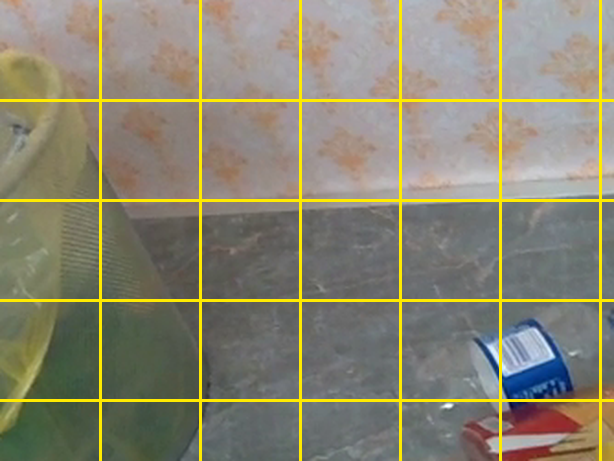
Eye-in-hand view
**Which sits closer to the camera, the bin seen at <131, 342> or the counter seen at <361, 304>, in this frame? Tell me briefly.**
The bin sits closer.

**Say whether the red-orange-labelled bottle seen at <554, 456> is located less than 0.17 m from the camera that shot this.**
No

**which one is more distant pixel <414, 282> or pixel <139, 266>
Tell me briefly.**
That would be pixel <414, 282>.

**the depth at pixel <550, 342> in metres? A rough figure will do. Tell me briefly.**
Close to 0.47 m.

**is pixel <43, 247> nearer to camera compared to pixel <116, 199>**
Yes

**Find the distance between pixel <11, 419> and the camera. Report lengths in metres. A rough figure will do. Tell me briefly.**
Its depth is about 0.42 m.

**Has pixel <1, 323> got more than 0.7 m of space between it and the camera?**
No

